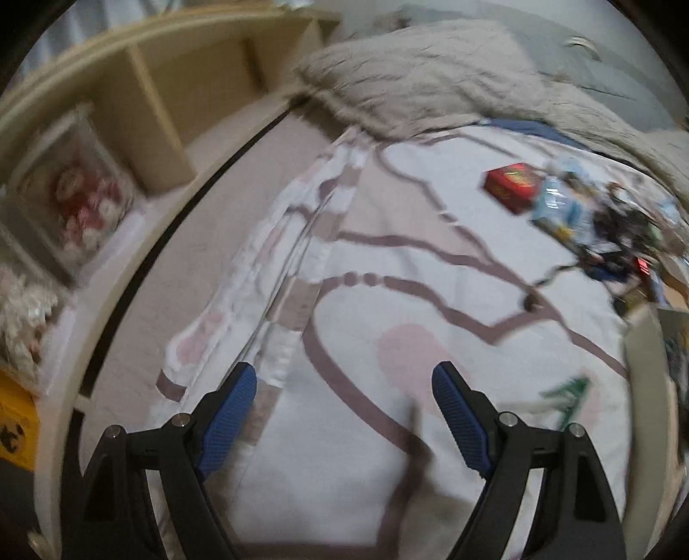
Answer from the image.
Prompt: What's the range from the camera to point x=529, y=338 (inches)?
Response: 6 in.

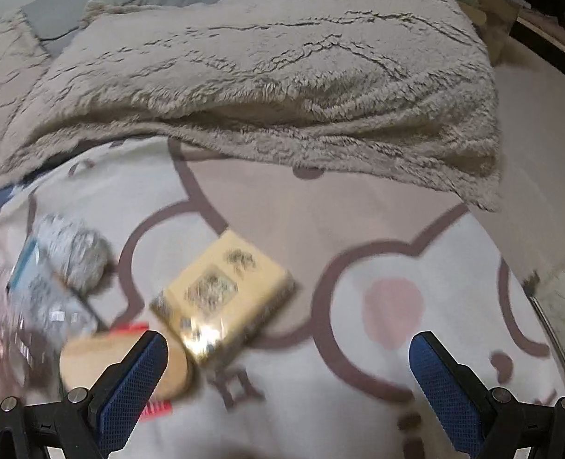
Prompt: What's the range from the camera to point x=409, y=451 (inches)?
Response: 4 in.

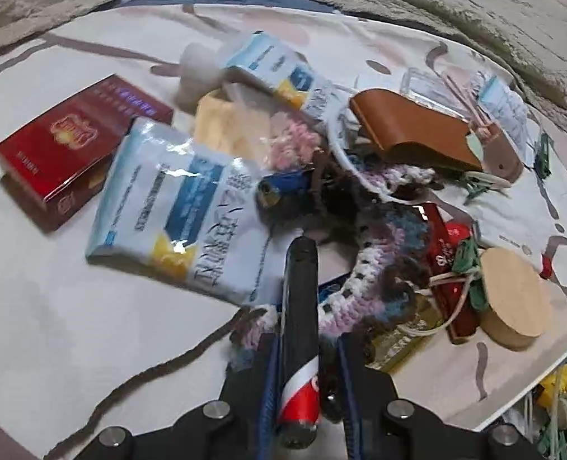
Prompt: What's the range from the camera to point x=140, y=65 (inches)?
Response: 9 in.

